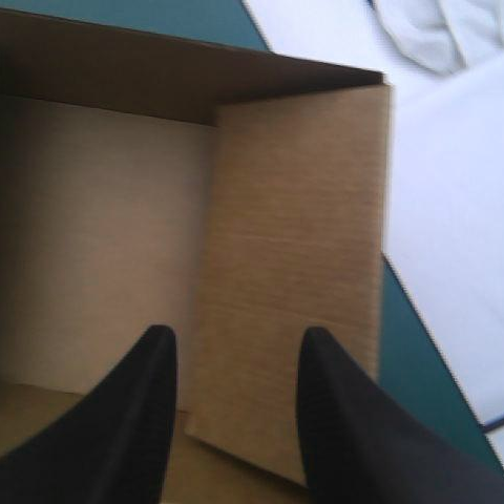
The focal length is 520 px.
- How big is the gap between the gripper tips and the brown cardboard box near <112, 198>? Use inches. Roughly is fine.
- ~7 in
